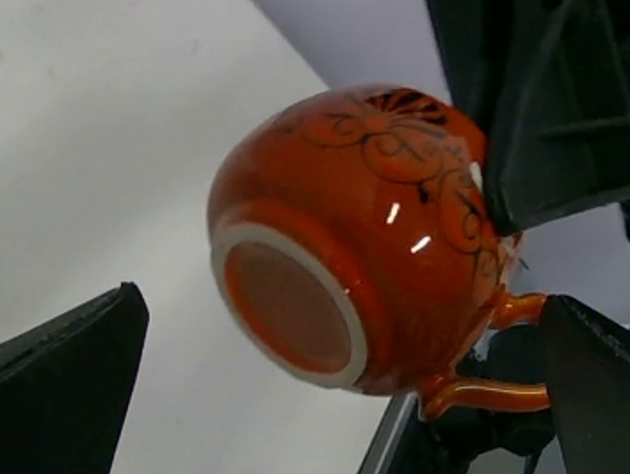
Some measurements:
More than 90 millimeters between the camera and the point at 413,341?
Answer: Yes
Guess how far the point at 516,214 is from the lens. Answer in millimeters.
Answer: 166
I want to know how far the point at 267,187 is from the camera. Answer in millimeters.
Answer: 166
Could you work out the distance between the point at 413,341 and the point at 303,211? Answer in millimeters.
Answer: 40
Between the point at 303,211 and the point at 38,375, what's closest to the camera?
Answer: point at 38,375
What's the distance to the point at 422,259 from the camera position? Answer in millimeters.
Answer: 155
For this image, determine the depth of the point at 363,357. Answer in millimeters.
Answer: 164
